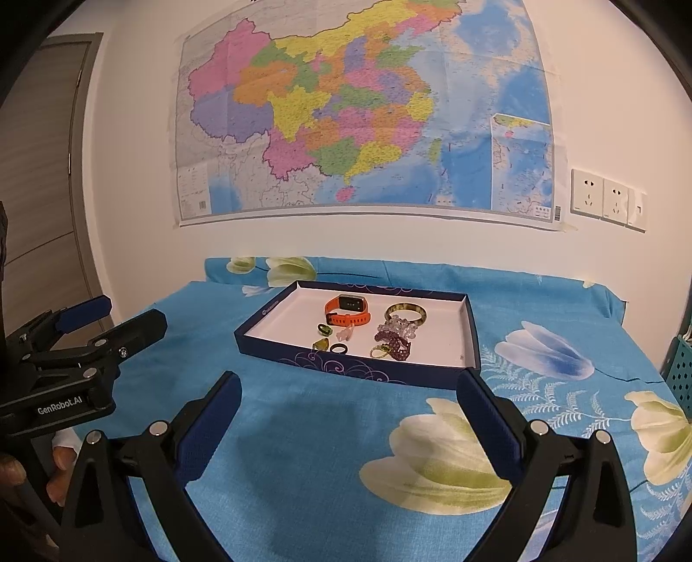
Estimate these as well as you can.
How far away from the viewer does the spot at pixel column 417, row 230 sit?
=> 479 millimetres
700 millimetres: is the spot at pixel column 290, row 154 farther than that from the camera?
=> no
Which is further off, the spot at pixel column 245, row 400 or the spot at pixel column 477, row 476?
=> the spot at pixel column 245, row 400
